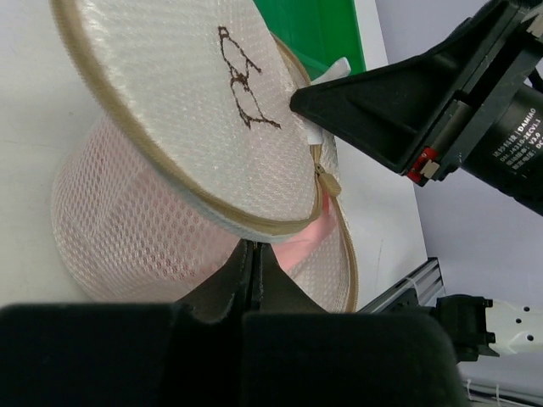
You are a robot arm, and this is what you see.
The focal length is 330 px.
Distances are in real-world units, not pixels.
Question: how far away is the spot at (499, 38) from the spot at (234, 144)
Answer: It's about 14.3 cm.

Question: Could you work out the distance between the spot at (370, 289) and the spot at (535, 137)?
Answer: Estimated: 39.4 cm.

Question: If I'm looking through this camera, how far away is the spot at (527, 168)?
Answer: The camera is 17.8 cm from the spot at (527, 168).

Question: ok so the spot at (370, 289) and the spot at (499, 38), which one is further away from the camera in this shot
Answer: The more distant is the spot at (370, 289).

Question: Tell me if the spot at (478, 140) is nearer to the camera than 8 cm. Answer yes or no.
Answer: no

